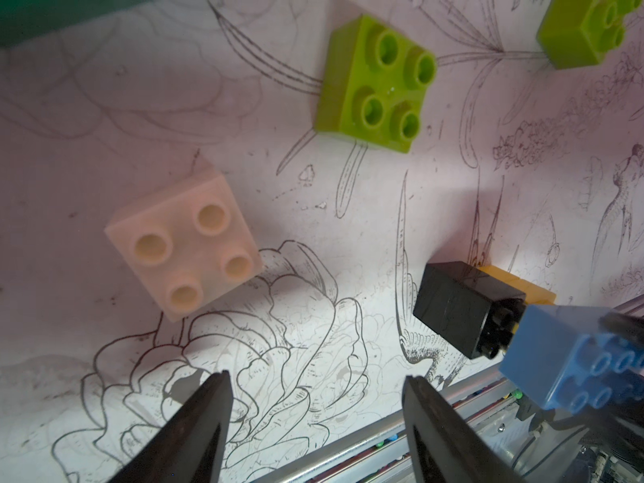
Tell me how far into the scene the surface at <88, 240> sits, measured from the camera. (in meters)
About 0.081 meters.

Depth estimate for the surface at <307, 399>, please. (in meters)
About 0.148 meters.

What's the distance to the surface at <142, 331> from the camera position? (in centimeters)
About 9.7 centimeters.

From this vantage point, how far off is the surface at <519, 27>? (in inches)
About 5.2 inches.

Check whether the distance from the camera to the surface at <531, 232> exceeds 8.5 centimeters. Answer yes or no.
Yes.

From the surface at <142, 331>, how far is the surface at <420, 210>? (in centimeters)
About 13.1 centimeters.

